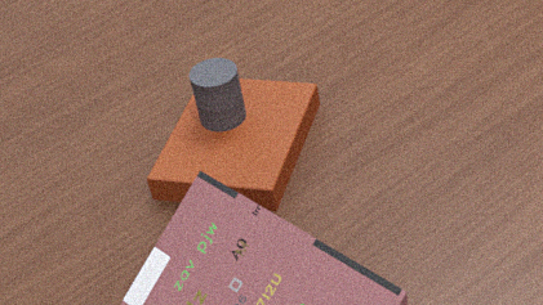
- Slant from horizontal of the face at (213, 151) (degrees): 0°
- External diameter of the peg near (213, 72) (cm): 2.2cm
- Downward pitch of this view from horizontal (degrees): 39°
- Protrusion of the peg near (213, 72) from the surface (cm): 2.6cm
